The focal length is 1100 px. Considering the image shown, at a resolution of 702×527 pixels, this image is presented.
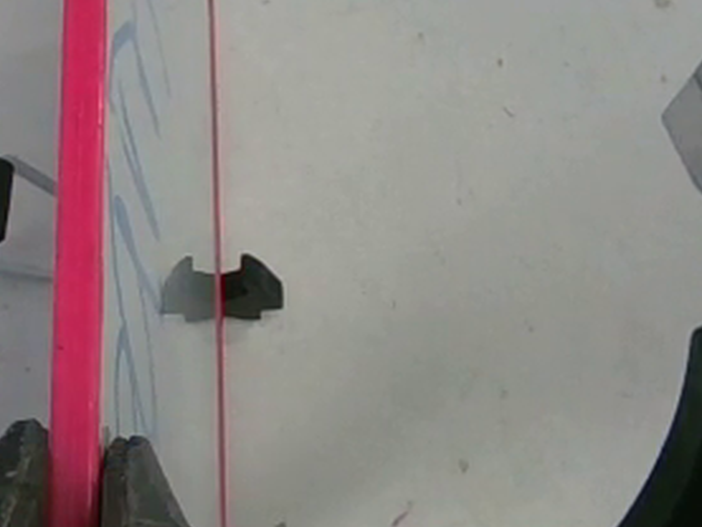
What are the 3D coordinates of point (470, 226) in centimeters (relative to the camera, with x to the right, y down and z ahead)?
(5.4, -1.7, 55.3)

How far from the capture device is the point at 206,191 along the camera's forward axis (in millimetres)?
490

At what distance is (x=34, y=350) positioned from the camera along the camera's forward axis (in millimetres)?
424

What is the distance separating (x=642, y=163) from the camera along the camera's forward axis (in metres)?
0.624

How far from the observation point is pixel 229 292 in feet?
1.541

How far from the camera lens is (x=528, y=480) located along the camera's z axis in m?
0.513

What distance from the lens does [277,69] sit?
0.535 m

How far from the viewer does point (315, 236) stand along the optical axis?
509 millimetres

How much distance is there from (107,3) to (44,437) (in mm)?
59

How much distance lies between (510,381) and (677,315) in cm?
11.3

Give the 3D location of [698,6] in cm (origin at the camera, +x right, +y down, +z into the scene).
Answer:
(19.3, -14.6, 69.3)

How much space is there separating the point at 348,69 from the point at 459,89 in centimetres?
6.2

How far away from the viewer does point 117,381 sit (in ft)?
0.463

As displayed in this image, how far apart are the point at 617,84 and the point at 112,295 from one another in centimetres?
53.5

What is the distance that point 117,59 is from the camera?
0.156m

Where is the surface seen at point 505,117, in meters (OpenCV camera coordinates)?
(0.074, -0.073, 0.591)
